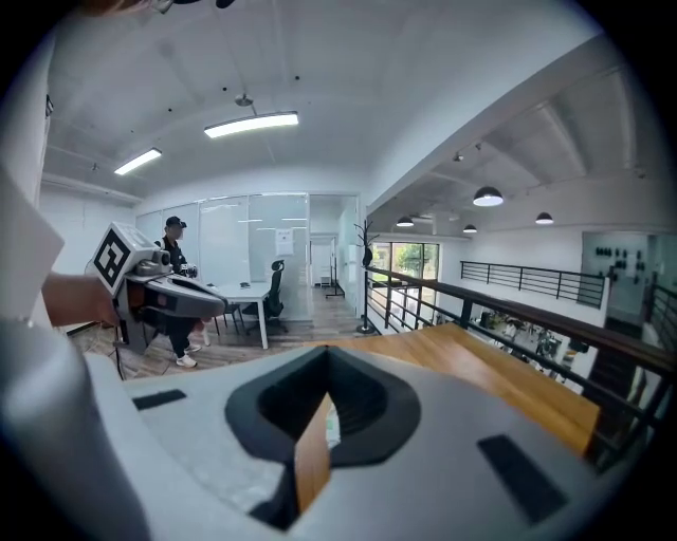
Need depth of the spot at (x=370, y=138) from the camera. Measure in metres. The camera is 2.382 m from the spot at (x=370, y=138).
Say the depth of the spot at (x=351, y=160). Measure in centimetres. 268.0 cm.
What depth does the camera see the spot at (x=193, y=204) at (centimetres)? The spot at (x=193, y=204) sits about 244.2 cm away.
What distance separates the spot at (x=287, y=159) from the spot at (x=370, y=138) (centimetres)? Around 157.2 cm.
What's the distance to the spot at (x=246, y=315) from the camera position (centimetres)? About 266.8 cm from the camera.
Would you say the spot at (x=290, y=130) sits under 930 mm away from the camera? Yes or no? No.
